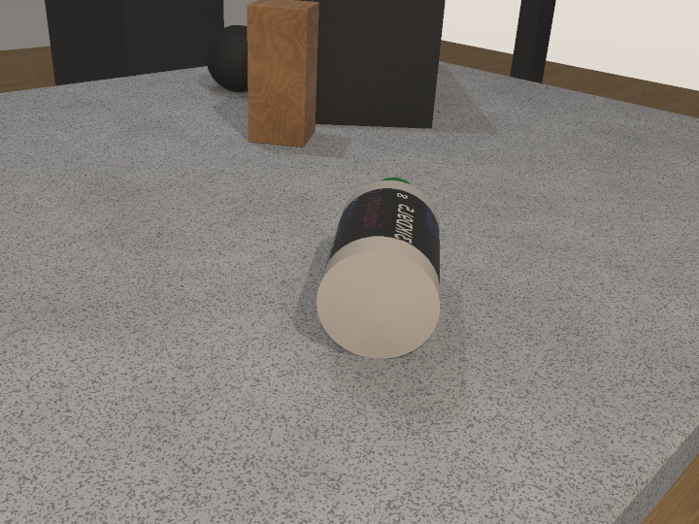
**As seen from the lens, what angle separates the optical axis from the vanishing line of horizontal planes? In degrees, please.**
26°

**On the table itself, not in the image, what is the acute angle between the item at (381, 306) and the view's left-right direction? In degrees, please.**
84°

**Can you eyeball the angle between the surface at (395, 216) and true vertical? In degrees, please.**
82°

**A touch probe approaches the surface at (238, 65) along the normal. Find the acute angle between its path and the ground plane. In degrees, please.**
0°

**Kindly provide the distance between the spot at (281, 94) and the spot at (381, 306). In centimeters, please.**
31.7 centimeters

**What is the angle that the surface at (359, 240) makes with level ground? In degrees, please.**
24°

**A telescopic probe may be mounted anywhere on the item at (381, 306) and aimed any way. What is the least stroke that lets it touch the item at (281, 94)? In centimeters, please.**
18.5 centimeters

